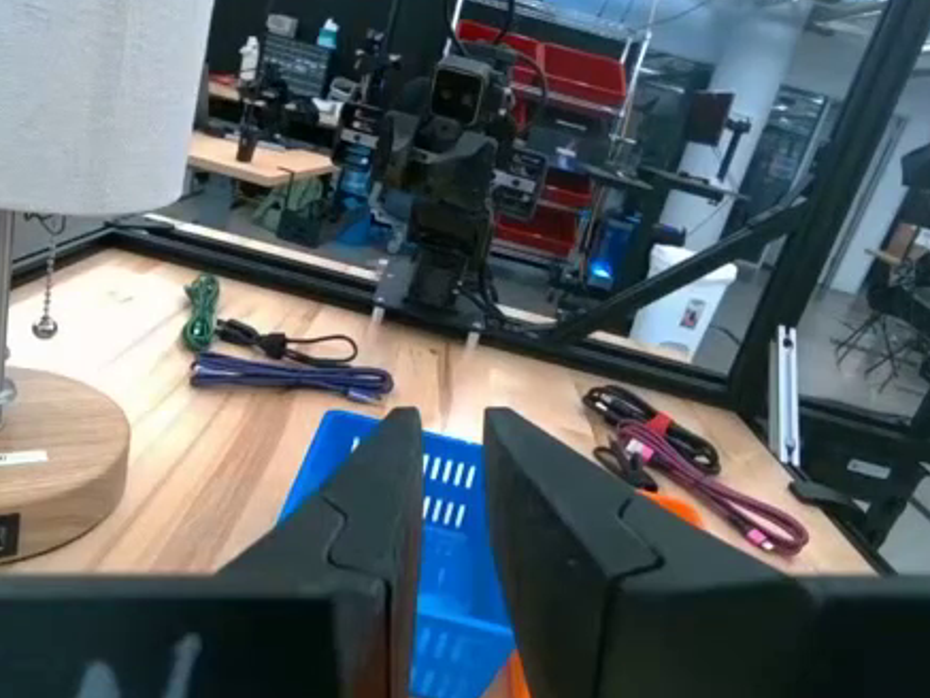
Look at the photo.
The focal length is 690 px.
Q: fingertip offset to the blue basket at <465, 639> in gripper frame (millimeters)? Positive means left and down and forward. [-18, 154, 115]
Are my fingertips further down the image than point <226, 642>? no
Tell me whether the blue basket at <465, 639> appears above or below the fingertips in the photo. below
